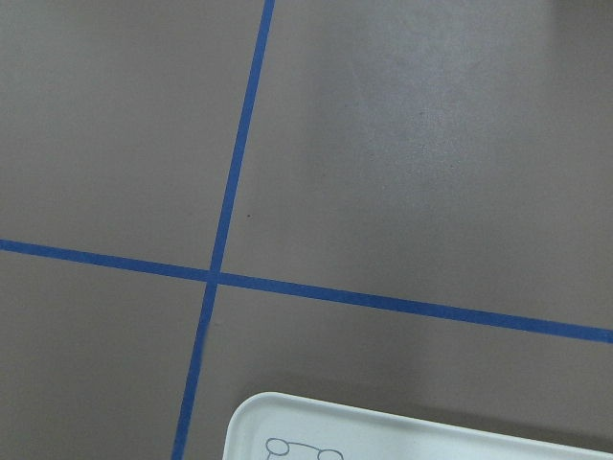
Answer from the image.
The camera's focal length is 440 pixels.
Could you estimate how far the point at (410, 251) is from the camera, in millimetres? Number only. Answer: 361
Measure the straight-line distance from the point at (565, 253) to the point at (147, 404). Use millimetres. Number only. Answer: 358
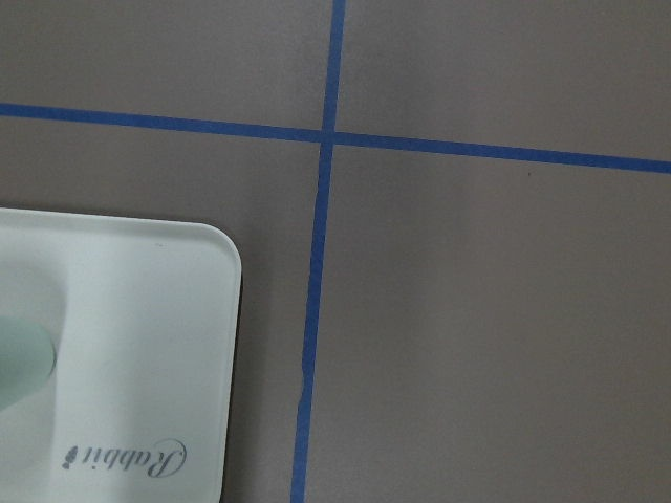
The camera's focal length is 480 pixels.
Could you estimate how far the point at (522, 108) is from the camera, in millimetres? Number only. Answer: 393
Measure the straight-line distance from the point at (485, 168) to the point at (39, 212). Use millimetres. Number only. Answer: 344
